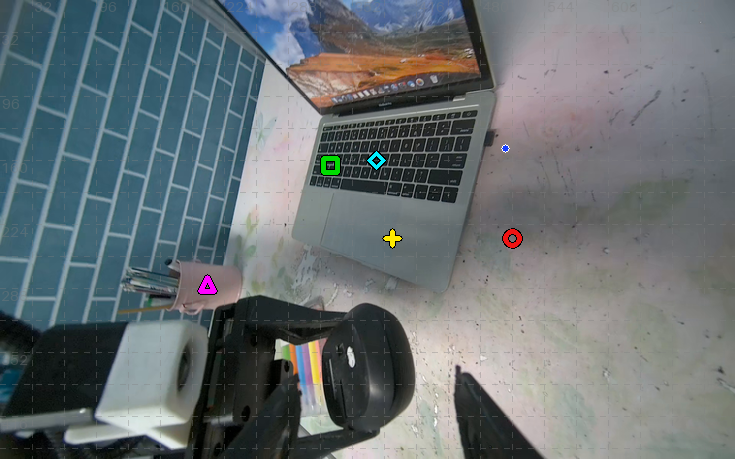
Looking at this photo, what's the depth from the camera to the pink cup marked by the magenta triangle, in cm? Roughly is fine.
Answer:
52
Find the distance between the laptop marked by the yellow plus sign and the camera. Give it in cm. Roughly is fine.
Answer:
33
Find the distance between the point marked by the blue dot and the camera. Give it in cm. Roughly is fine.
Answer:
27
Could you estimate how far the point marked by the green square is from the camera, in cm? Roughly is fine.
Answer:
43
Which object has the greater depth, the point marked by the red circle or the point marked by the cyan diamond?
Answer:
point marked by the cyan diamond
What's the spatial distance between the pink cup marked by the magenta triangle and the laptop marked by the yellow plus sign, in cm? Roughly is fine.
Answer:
42
